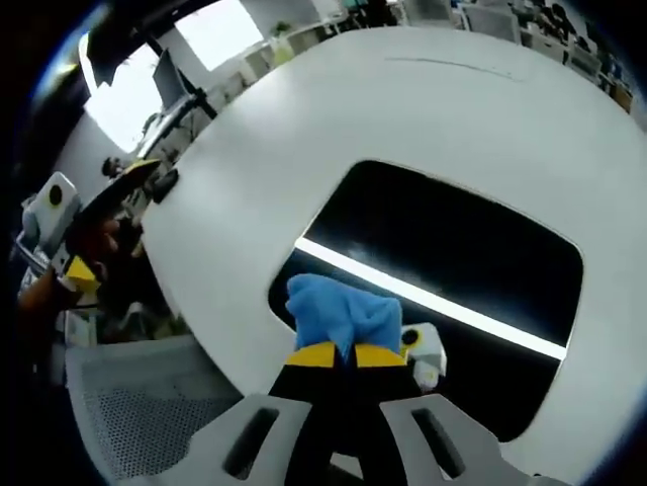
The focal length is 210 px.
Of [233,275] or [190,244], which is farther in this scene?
[190,244]

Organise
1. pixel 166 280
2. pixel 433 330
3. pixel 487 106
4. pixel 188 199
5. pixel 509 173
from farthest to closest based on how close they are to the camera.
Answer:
pixel 188 199 → pixel 166 280 → pixel 487 106 → pixel 509 173 → pixel 433 330

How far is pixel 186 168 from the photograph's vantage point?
38.8cm

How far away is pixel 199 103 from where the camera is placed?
0.590m

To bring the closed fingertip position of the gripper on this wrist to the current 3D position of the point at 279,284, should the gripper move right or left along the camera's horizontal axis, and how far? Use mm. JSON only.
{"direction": "left", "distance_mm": 55}

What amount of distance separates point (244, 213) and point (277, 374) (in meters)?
0.172

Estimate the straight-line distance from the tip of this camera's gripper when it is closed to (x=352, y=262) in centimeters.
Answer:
5.1

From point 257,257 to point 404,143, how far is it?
18.6 cm

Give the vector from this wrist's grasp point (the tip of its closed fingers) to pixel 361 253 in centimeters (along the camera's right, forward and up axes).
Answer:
(0.9, 2.6, 5.0)

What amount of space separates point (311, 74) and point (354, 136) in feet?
1.098

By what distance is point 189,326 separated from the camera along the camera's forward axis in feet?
0.620

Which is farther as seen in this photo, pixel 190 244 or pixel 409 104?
pixel 190 244

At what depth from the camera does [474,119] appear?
0.584 feet

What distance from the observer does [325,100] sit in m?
0.287

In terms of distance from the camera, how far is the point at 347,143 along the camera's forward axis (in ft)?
0.716

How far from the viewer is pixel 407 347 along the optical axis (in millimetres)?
109

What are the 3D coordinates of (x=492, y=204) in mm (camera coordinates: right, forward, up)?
(128, 133, 34)

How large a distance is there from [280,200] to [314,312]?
13.5cm

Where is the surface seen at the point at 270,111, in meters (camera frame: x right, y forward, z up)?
(-0.121, 0.340, 0.259)

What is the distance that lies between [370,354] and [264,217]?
0.557 ft

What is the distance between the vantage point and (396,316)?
0.107 meters

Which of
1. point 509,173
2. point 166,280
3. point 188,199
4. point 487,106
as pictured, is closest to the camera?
point 509,173

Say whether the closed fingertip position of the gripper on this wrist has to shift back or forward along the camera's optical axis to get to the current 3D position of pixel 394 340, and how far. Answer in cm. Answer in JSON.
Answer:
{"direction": "back", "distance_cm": 2.4}

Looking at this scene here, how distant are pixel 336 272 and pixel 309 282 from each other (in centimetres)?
3.0

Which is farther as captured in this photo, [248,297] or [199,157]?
[199,157]

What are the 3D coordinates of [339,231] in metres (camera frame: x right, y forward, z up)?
(0.005, 0.169, 0.012)

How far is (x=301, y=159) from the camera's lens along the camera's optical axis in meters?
0.232
